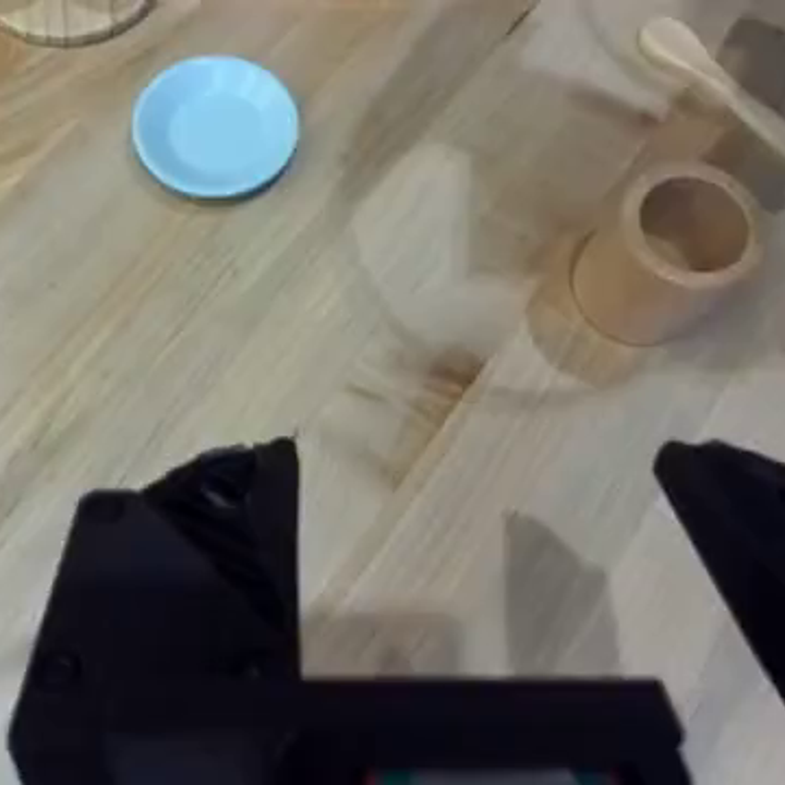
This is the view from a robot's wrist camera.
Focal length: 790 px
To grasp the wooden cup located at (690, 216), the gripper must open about 5cm.
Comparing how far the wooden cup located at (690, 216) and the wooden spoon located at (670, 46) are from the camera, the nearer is the wooden cup.
